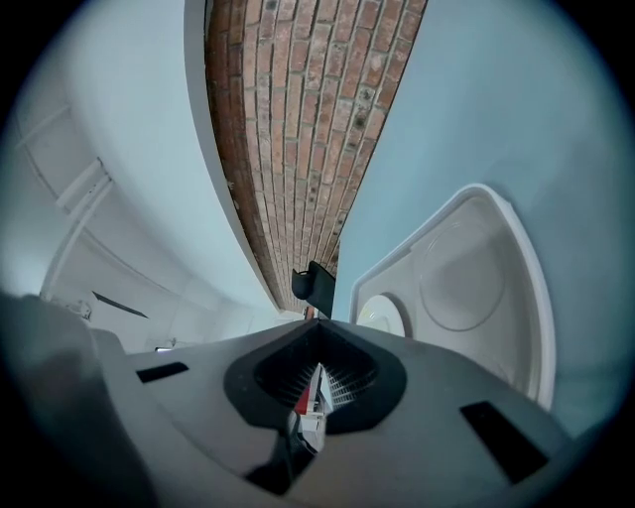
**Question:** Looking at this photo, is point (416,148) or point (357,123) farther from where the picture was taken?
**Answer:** Point (357,123)

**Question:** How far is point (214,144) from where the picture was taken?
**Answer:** 50.8 cm

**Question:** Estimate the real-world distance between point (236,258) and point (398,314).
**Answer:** 136.9 cm

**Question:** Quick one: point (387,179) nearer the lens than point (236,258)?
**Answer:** Yes

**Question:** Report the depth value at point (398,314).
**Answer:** 16.9 cm

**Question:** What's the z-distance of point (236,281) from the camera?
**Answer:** 190.1 cm

